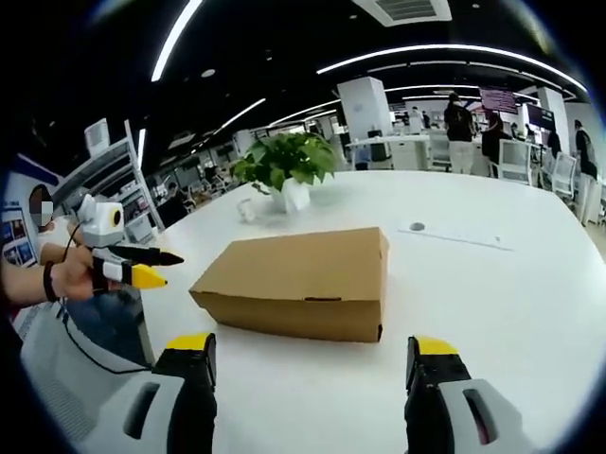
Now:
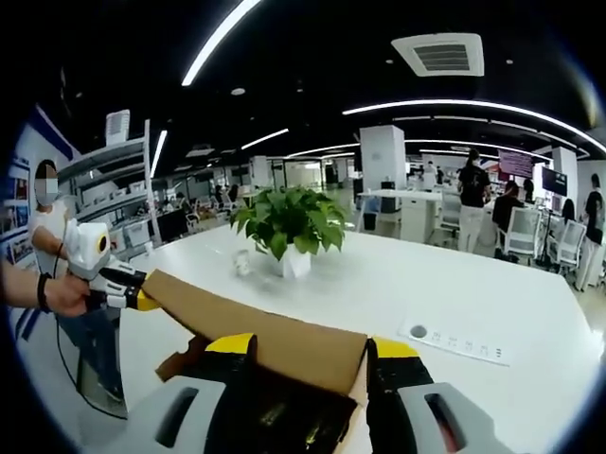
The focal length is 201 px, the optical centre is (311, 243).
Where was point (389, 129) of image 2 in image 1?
[367, 80]
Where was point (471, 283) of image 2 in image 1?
[461, 192]
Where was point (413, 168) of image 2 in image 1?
[398, 116]
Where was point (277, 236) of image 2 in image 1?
[275, 172]
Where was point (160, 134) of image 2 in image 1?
[139, 134]
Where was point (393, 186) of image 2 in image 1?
[380, 134]
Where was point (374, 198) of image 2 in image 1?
[363, 147]
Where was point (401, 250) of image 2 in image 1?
[394, 176]
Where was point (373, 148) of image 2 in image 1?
[354, 101]
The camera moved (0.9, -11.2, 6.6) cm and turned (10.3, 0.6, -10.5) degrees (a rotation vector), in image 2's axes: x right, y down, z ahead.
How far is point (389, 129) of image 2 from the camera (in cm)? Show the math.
In image 1: (367, 80)
Lens distortion: too large to triangulate
Depth by eye ≈ 454.0 cm
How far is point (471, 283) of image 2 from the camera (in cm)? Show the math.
In image 1: (461, 192)
Lens distortion: too large to triangulate
Depth by eye ≈ 50.3 cm
